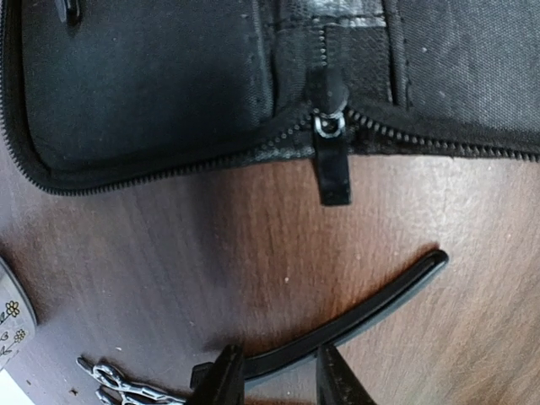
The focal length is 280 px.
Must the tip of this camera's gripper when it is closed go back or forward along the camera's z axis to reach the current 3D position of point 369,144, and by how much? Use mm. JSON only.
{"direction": "back", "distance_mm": 26}

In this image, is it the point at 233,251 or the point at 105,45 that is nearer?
the point at 105,45

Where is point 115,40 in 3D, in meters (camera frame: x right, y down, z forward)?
(-0.046, -0.049, 0.062)

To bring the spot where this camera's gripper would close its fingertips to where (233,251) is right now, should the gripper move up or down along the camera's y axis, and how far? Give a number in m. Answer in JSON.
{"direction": "up", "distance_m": 0.040}

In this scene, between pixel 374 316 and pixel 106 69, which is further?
pixel 374 316

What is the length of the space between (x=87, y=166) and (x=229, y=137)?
5.0cm

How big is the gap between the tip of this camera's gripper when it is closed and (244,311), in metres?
0.02

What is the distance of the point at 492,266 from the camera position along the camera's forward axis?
0.261 ft

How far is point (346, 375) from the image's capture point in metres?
0.07

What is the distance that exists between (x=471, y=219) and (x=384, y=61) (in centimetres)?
5.6

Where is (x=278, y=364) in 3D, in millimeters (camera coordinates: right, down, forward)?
(1, 63, 106)

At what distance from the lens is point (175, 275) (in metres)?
0.10

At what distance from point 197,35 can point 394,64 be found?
0.161ft

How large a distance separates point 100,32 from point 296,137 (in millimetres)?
67

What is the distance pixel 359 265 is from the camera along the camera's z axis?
0.09m

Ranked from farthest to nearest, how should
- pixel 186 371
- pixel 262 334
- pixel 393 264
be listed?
1. pixel 186 371
2. pixel 262 334
3. pixel 393 264

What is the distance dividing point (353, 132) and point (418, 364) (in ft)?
0.34

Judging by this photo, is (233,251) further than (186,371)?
No

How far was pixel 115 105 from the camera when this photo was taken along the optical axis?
70 mm

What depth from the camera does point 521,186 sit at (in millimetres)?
68

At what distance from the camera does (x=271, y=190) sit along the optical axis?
83 mm

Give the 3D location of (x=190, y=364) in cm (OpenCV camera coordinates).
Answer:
(-4.4, 7.7, 12.5)

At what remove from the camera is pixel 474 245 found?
0.08 metres

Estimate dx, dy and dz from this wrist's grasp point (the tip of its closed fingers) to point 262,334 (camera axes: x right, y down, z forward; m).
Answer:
(-0.007, -0.003, 0.014)

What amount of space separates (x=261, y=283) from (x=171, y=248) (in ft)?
0.12

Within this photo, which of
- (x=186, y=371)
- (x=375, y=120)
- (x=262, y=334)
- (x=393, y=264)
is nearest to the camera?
(x=375, y=120)

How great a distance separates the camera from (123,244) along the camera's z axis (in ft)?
0.34
